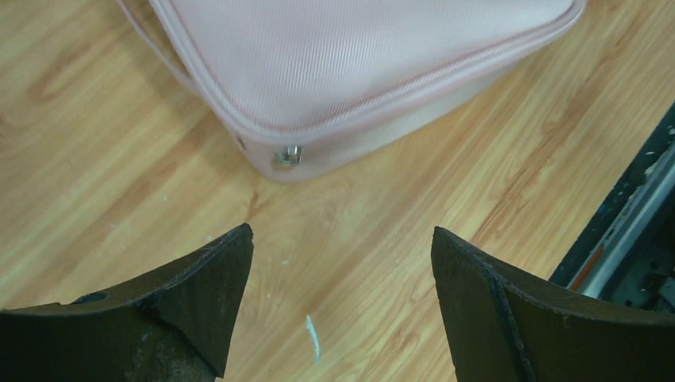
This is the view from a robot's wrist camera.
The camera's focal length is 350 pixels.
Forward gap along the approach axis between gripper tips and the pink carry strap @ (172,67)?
approx. 14.4 cm

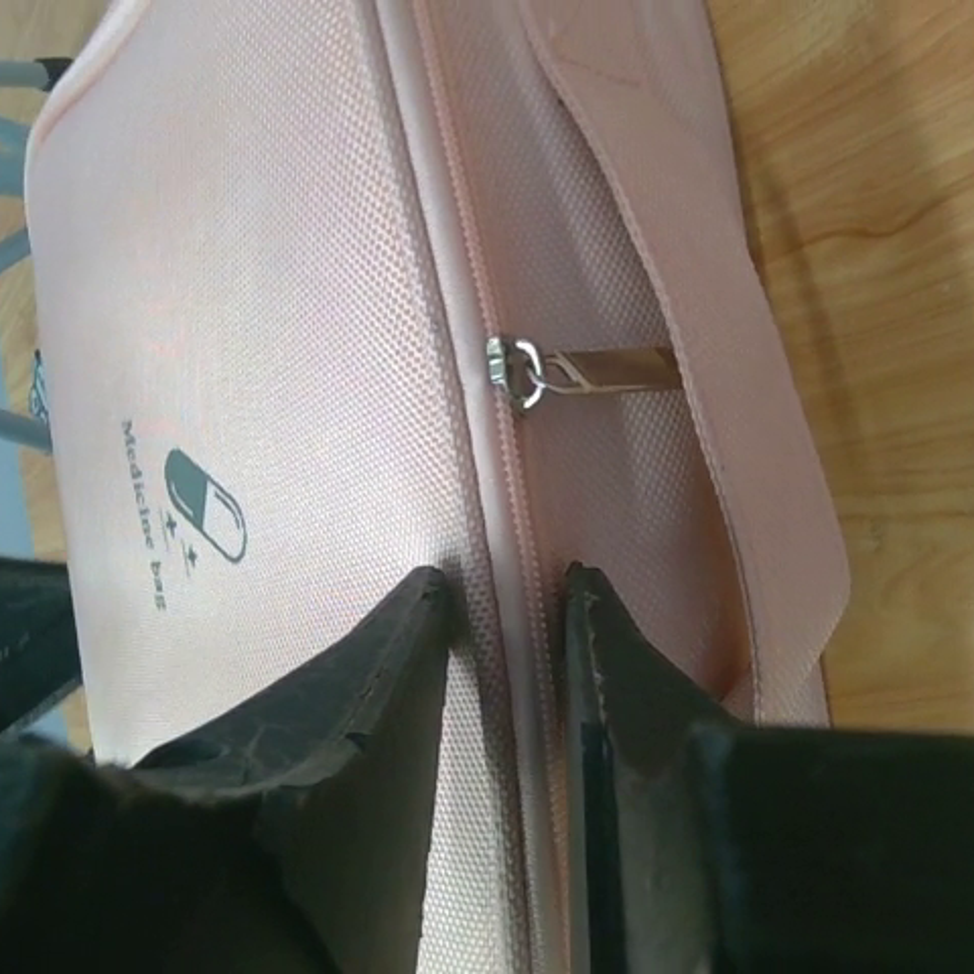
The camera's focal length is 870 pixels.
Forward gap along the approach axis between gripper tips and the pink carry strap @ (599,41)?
approx. 8.3 cm

